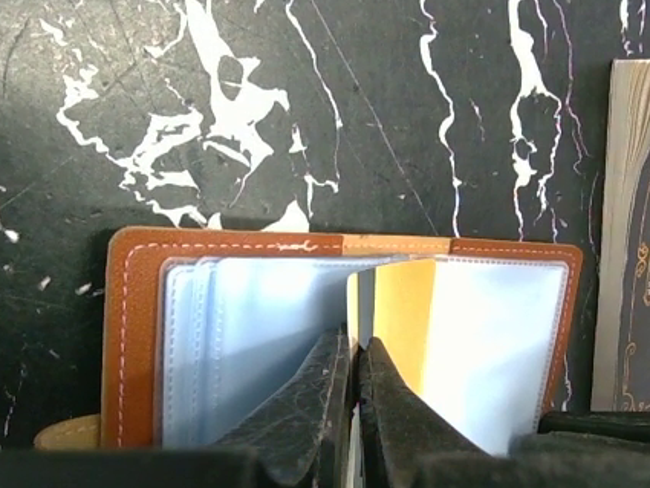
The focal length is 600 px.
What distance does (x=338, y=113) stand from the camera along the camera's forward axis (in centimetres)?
15.7

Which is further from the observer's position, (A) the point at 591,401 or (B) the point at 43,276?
(A) the point at 591,401

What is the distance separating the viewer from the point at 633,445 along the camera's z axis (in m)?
0.17

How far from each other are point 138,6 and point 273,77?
0.03 metres

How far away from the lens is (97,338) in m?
0.14

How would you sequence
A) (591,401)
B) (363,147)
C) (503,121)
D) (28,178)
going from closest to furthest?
1. (28,178)
2. (363,147)
3. (503,121)
4. (591,401)

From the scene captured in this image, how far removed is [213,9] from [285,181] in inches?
1.66

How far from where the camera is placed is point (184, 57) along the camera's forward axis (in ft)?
0.45

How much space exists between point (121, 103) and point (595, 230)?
16.9 cm

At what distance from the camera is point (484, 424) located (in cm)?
19.5

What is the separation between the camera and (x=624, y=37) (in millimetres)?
209

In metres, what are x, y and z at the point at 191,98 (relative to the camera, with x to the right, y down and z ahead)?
(-0.030, -0.032, 0.138)

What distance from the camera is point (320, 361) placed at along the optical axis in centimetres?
12.5

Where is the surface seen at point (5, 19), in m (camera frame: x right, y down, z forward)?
(-0.061, -0.043, 0.119)

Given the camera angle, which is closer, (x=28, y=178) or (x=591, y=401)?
(x=28, y=178)

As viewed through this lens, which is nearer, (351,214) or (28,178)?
(28,178)

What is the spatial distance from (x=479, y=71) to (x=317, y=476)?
0.14m

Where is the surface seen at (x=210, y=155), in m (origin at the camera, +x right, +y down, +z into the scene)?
(-0.026, -0.020, 0.142)

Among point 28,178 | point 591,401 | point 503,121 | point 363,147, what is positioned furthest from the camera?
point 591,401

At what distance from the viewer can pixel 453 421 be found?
19.1cm

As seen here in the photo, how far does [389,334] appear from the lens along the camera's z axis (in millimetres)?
163

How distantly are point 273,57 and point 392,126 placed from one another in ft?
0.13

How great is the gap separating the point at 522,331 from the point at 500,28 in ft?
0.32
